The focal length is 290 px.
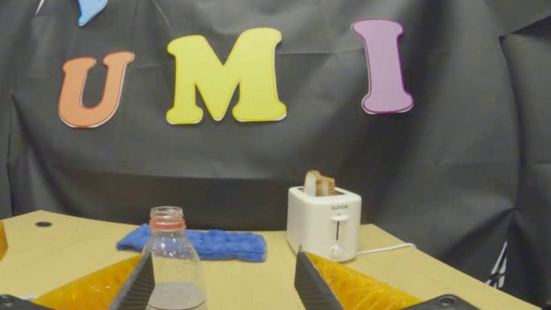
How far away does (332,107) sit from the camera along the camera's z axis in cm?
75.2

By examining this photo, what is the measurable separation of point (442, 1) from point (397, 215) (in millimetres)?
788

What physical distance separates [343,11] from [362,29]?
10.2 centimetres

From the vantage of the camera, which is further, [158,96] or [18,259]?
[158,96]

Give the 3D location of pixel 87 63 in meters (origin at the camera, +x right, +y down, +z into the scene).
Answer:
(-0.723, -0.401, 0.875)

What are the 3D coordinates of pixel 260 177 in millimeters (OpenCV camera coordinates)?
(-39, 69, 775)

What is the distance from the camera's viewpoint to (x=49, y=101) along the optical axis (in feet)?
2.858

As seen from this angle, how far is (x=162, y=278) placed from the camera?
0.206m

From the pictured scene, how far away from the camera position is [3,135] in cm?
83.0

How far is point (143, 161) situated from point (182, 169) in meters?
0.139

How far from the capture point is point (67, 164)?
0.839 m

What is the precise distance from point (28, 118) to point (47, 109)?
12.7cm

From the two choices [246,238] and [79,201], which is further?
[79,201]

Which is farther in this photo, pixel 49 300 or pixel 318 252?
pixel 318 252

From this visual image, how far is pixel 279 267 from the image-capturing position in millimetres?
564

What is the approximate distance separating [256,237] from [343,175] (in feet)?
0.978

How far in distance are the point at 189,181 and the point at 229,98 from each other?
29.8 centimetres

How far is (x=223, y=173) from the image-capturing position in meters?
0.782

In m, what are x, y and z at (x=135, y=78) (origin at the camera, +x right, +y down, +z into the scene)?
(-0.469, -0.293, 0.843)

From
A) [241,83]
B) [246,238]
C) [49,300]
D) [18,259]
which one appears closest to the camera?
[49,300]

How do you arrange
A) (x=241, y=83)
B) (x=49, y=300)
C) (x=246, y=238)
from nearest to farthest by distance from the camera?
(x=49, y=300)
(x=246, y=238)
(x=241, y=83)

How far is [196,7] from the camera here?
837mm

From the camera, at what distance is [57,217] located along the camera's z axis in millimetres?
738
